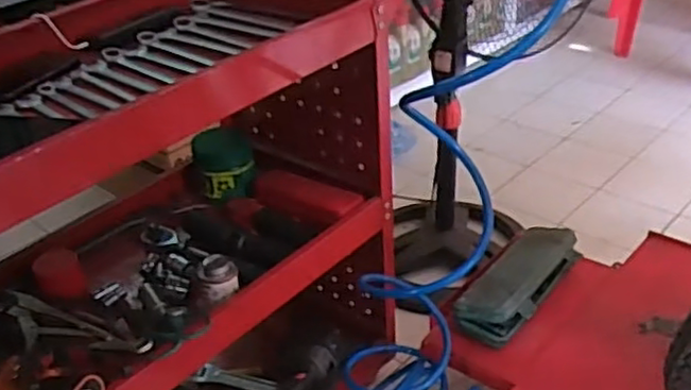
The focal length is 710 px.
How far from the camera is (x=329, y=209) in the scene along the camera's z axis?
3.618 feet

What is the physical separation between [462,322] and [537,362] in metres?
0.13

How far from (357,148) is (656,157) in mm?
1218

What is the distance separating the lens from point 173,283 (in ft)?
3.32

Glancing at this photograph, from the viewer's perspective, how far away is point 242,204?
3.951ft

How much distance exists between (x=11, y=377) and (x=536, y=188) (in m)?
1.47

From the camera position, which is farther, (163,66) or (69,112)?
(163,66)

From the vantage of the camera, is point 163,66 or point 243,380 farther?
point 243,380

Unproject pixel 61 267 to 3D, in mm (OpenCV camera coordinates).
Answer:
(-418, 108, 1030)

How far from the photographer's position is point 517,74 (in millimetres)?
2532

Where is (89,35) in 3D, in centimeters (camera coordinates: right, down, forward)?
(-35.7, -21.8, 101.4)

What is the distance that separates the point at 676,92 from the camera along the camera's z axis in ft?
8.00

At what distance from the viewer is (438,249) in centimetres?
162.2

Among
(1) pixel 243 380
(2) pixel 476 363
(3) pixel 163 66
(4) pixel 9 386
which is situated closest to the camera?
(4) pixel 9 386

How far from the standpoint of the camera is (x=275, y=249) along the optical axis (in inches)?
43.83

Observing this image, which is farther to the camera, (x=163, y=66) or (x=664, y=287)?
(x=664, y=287)

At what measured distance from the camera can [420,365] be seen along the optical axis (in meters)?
1.16

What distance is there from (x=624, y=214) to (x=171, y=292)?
1.26 m

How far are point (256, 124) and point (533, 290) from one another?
0.55m

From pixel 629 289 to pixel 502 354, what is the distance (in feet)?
0.94

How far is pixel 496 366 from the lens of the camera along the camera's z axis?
3.665ft

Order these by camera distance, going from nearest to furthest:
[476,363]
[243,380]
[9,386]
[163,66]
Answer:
[9,386] → [163,66] → [476,363] → [243,380]

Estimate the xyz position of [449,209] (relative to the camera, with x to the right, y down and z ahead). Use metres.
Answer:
(0.233, 0.038, 1.625)
